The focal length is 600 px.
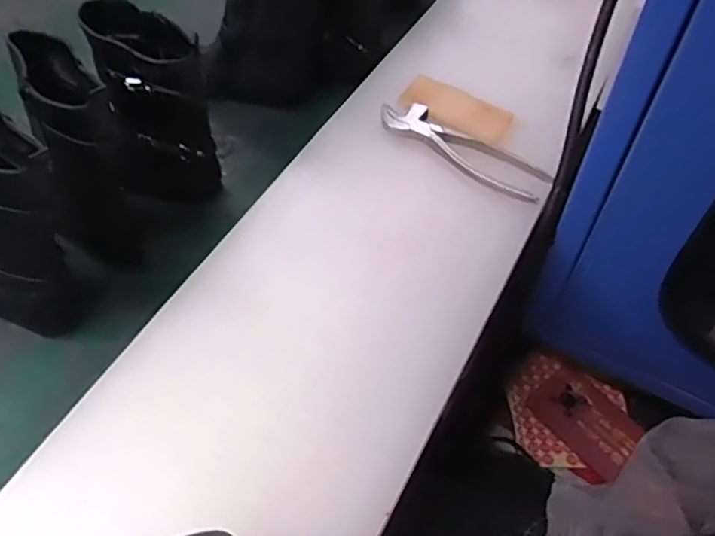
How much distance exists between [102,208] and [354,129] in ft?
0.89

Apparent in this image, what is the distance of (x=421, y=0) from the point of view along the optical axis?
916 mm

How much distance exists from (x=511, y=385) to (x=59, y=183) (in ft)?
1.82

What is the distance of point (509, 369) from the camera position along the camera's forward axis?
76.9 cm

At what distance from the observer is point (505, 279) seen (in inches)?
24.56

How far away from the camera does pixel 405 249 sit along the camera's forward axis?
64.2 centimetres

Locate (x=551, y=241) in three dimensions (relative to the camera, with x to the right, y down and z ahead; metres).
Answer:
(0.191, -0.027, 0.601)

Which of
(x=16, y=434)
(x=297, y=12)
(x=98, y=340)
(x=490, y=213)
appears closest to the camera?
(x=16, y=434)

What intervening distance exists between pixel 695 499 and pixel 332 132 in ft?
1.52

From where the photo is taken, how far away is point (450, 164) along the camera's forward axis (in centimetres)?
61.5

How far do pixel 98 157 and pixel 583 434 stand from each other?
1.981 ft

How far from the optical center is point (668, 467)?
0.42 meters

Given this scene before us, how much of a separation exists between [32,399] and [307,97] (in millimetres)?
453

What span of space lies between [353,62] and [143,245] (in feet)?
1.15

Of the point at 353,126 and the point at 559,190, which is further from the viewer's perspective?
the point at 353,126

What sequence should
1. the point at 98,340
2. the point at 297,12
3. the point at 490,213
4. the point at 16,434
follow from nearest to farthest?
1. the point at 16,434
2. the point at 98,340
3. the point at 490,213
4. the point at 297,12

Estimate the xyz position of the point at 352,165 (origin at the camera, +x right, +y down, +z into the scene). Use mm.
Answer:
(-6, -109, 644)

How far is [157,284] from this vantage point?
1.942 feet

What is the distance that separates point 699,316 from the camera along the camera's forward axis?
72.0 cm

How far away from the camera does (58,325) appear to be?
537 millimetres

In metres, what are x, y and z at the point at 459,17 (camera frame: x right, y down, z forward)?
(0.154, -0.380, 0.920)

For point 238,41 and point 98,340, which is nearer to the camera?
point 98,340
